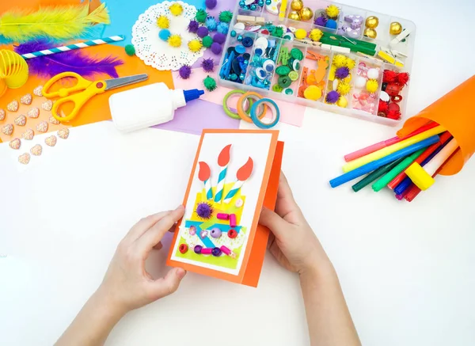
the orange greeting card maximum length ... 172 millimetres.
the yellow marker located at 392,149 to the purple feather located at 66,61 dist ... 460 millimetres.
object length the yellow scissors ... 141 millimetres.
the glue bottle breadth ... 52 millimetres.
